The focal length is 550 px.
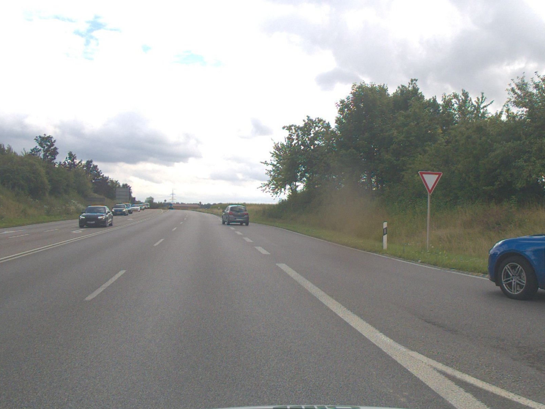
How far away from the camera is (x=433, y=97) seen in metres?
45.9

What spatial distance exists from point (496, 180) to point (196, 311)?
2356 cm

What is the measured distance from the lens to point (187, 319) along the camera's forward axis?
7.48 meters

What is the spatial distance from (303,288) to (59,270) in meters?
6.32

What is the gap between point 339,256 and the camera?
1731 cm

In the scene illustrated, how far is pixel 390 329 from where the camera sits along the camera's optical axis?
6.87 metres

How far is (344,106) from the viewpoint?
42.5 metres

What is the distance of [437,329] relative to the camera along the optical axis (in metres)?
6.85

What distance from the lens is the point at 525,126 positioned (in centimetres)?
2626

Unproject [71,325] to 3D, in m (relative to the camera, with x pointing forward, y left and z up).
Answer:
(7.18, 2.60, -1.49)

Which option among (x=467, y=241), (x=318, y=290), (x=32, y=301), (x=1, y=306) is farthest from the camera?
(x=467, y=241)

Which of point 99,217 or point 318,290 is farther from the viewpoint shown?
point 99,217

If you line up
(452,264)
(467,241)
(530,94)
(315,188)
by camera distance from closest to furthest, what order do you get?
(452,264), (467,241), (530,94), (315,188)

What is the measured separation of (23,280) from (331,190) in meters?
39.6

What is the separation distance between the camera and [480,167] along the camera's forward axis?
27746 mm

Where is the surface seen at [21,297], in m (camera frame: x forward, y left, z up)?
(9.62, 4.33, -1.52)

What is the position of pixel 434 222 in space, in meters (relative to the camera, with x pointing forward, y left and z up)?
(28.28, -8.40, -0.91)

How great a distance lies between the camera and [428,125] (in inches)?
1746

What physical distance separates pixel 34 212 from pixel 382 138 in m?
35.8

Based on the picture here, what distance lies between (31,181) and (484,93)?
155 feet

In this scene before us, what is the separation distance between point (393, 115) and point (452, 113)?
460 cm

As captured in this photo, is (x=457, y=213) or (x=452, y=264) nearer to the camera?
(x=452, y=264)

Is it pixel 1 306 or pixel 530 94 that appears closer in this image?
pixel 1 306
